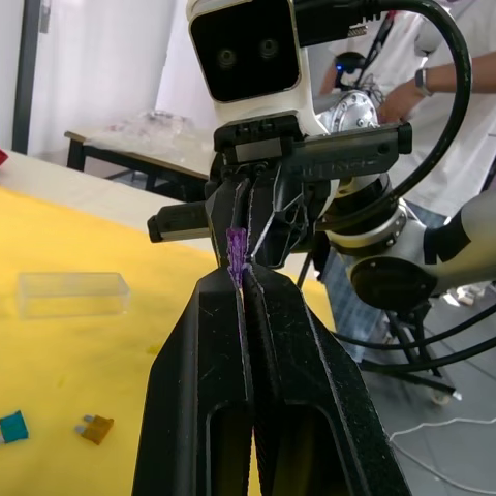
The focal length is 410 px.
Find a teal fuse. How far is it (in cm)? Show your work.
Position in the image: (11, 426)
Edge pixels: (5, 416), (11, 442)
Span in pixels = √((11 - 5)² + (442 - 416)²) = 27 px
Physical span ≈ 1.5 cm
Depth = focal length · physical span / span in pixels = 410 · 1.5 / 27 = 22.8 cm
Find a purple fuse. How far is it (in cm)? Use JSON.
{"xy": [237, 245], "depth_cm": 10.1}
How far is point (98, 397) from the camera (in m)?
0.278
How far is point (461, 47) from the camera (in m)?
0.159
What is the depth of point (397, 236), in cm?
31.9
